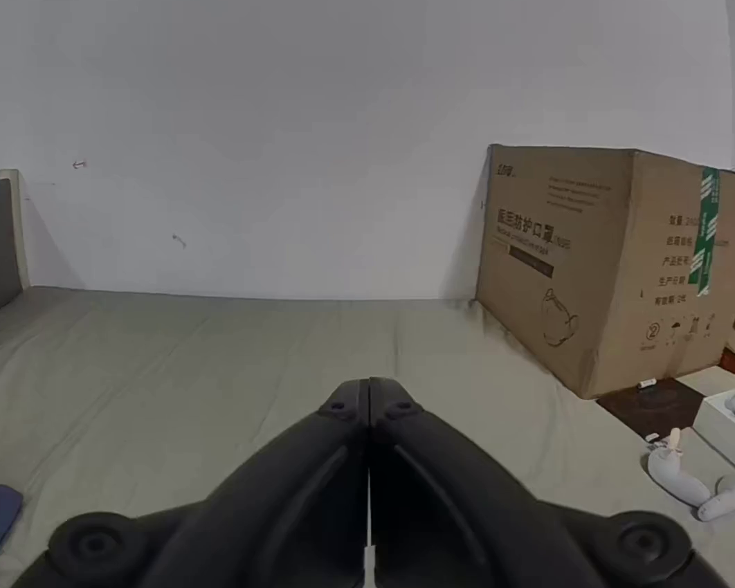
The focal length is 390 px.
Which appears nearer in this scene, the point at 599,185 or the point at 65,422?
the point at 65,422

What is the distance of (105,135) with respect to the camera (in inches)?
35.56

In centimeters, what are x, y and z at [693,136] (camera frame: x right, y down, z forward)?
(138.6, -58.8, 118.2)

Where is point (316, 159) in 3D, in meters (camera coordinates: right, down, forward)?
(-0.143, -0.371, 1.038)

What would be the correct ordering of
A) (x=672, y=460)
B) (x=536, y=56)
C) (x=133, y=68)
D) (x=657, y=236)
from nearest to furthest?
(x=672, y=460)
(x=657, y=236)
(x=133, y=68)
(x=536, y=56)

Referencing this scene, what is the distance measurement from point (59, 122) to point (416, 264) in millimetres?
1195

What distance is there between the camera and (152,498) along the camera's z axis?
428 millimetres

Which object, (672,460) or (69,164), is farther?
(69,164)

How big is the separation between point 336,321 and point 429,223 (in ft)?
1.34

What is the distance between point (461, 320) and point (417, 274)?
21.6 centimetres

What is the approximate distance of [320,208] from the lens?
1.09m

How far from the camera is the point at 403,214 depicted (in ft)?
3.72

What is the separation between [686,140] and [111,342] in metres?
2.07

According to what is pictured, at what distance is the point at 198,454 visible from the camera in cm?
52.4

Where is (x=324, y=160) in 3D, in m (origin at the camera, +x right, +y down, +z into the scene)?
(-0.121, -0.368, 1.042)

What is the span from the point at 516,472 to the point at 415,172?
84.6cm

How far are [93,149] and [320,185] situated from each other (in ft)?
2.28

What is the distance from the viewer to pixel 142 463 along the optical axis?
48.1cm

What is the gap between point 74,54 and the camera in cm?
79.0

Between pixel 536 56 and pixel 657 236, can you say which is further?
pixel 536 56

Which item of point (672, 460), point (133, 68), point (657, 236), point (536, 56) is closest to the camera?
point (672, 460)

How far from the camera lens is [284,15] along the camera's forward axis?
0.87m

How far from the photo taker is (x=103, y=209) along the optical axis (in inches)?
38.47
